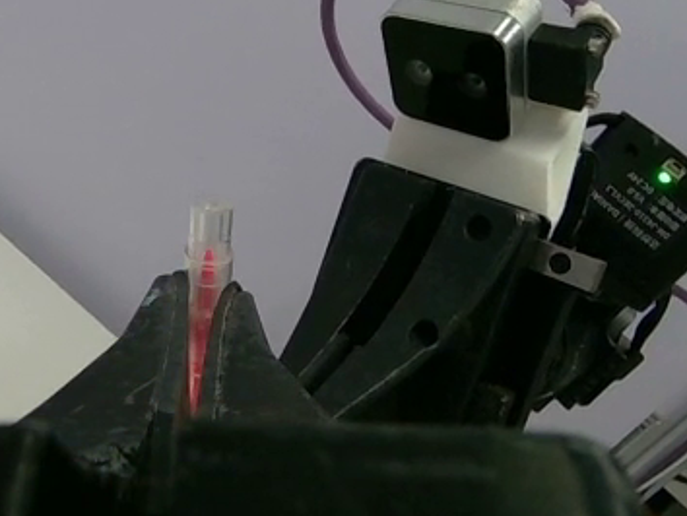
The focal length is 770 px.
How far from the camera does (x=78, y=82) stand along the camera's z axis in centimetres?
77.9

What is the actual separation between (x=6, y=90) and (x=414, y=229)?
70.8cm

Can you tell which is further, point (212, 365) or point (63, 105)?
point (63, 105)

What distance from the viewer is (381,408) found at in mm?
206

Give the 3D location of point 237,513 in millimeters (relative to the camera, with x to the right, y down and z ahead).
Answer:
(-5, 11, 33)

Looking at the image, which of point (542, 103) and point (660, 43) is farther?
point (660, 43)

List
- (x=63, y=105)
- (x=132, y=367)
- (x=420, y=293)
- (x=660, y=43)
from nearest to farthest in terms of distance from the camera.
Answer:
(x=132, y=367), (x=420, y=293), (x=660, y=43), (x=63, y=105)

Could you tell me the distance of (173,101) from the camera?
2.535 feet

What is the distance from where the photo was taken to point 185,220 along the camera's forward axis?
0.80m

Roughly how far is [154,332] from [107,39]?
72.9cm

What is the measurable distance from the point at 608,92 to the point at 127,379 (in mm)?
702

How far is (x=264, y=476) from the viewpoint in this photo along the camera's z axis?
33 millimetres

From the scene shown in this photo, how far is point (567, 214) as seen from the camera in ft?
0.93

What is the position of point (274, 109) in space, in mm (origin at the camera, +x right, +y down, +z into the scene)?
(-70, -150, 762)

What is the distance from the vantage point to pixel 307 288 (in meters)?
0.80

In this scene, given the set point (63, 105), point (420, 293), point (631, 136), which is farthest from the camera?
point (63, 105)

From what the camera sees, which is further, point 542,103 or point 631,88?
point 631,88

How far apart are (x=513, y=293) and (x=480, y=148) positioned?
0.05 metres

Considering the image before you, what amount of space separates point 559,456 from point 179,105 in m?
0.78

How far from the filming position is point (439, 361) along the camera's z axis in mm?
219

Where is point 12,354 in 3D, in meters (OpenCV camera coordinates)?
(-0.298, 0.088, 0.659)

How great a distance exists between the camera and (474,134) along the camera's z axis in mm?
239

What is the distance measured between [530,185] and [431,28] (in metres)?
0.05
